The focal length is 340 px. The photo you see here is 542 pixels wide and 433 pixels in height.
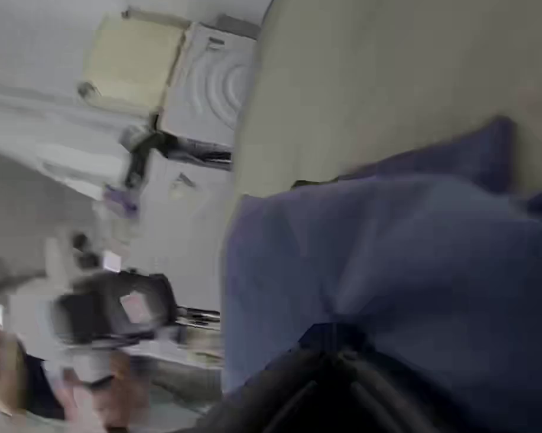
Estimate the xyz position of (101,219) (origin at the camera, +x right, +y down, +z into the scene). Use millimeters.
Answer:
(-767, 27, 1413)

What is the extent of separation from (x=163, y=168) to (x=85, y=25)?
1.195 metres

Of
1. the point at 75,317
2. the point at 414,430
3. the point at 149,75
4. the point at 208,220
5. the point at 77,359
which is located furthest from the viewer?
the point at 149,75

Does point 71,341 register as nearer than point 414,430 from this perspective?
No

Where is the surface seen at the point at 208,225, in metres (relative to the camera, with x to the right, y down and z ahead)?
(-0.245, 0.037, 1.319)

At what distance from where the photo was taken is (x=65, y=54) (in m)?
1.960

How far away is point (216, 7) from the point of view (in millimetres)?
1392

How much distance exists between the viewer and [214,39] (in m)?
1.405

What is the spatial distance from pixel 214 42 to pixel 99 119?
115.9cm

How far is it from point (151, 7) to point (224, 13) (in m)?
0.400

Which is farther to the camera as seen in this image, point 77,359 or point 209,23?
point 209,23

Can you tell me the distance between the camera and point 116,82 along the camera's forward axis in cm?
143.6

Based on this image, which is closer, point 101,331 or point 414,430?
point 414,430

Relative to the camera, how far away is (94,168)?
2215 millimetres

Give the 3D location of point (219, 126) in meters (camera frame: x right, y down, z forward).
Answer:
(-0.222, -0.368, 1.365)

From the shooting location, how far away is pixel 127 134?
4.954ft

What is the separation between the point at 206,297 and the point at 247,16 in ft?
4.196

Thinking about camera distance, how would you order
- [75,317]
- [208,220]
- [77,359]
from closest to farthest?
1. [75,317]
2. [77,359]
3. [208,220]

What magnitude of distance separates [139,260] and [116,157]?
44.82 inches

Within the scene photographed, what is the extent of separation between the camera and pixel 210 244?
4.308 feet

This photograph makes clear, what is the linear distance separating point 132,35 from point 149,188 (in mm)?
821

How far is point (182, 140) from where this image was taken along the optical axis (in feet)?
4.472

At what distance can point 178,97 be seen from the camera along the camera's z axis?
134.4 centimetres
